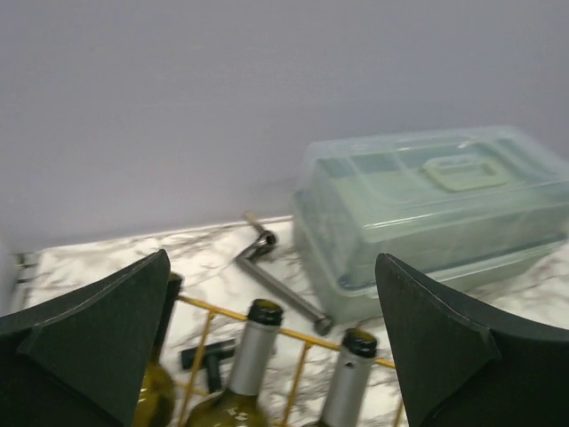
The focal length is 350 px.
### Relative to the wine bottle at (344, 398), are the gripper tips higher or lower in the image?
higher

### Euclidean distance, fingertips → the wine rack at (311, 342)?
162 mm

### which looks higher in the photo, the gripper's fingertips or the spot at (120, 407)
the gripper's fingertips

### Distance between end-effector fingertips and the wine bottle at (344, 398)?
161 mm

